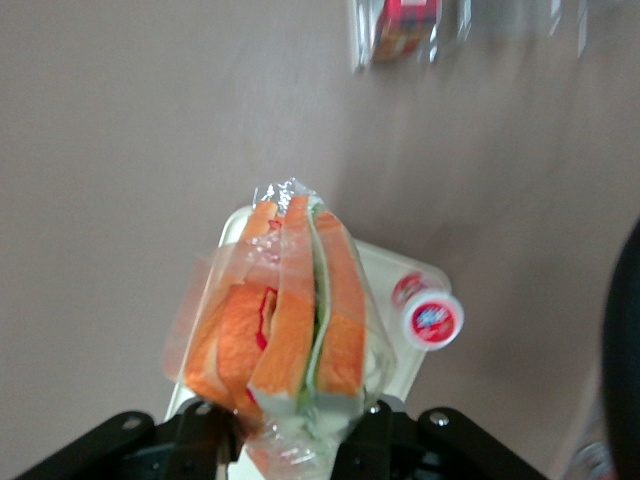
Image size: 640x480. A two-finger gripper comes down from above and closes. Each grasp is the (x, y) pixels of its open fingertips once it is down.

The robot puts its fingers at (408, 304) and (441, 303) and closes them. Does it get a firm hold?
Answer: No

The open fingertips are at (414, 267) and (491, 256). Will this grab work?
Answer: No

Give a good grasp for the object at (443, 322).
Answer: [[392, 331], [458, 289]]

